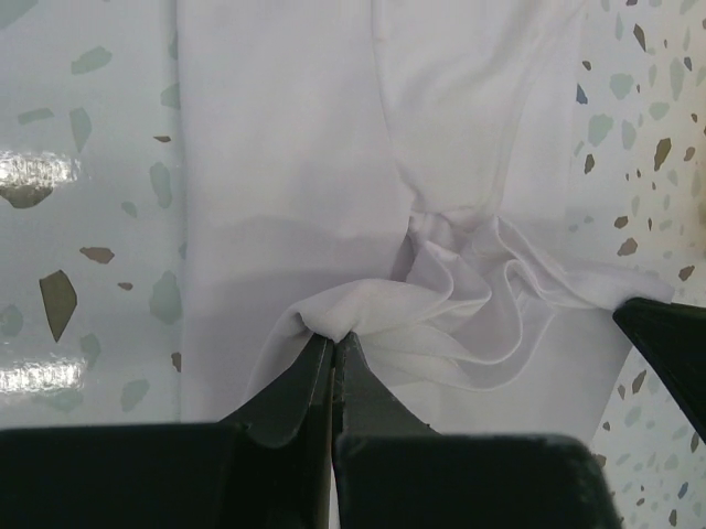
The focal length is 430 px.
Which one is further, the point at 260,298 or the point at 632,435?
the point at 632,435

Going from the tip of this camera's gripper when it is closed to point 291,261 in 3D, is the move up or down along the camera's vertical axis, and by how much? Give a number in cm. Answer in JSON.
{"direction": "up", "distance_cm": 2.7}

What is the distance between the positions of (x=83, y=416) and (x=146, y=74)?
137 mm

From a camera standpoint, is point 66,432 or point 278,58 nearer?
point 66,432

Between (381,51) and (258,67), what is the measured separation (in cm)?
5.5

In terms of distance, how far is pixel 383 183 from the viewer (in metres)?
0.193

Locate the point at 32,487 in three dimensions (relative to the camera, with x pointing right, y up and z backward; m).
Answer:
(-0.023, -0.016, -0.030)

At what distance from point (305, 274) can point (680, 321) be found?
16.0cm

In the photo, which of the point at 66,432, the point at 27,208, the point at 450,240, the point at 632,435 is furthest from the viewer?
the point at 632,435

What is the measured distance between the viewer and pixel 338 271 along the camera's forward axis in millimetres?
194

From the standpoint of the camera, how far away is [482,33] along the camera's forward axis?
0.211 m

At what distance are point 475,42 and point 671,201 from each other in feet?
0.677

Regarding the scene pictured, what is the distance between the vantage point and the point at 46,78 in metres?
0.151

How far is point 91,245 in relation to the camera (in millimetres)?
164

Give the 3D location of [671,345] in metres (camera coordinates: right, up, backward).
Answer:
(0.133, -0.033, -0.181)

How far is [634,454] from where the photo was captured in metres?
0.337

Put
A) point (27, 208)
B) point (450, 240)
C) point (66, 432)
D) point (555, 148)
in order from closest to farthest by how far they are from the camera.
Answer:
point (66, 432) → point (27, 208) → point (450, 240) → point (555, 148)

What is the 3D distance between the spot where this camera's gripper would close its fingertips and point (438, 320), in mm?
51

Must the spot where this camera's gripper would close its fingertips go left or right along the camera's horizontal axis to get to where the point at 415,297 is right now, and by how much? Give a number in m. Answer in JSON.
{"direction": "right", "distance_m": 0.030}

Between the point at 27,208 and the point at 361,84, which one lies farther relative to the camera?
the point at 361,84

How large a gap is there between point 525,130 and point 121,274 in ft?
0.704

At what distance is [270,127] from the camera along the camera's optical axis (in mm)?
179

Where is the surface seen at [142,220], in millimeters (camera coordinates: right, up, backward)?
(-86, 19, -170)

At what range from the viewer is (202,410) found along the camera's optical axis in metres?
0.186

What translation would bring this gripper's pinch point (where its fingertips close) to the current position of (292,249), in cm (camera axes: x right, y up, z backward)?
(-2.1, 3.2, -3.9)

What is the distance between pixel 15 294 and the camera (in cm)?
15.6
